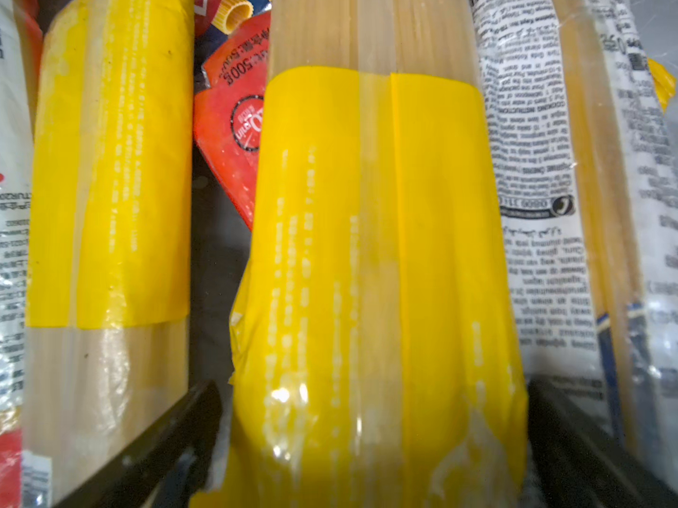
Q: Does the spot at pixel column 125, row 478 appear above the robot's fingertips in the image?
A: no
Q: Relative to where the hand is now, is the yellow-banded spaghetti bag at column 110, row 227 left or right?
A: left
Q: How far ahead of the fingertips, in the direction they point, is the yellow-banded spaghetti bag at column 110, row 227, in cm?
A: 4.7 centimetres
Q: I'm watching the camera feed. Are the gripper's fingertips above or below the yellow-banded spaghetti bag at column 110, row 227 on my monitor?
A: below
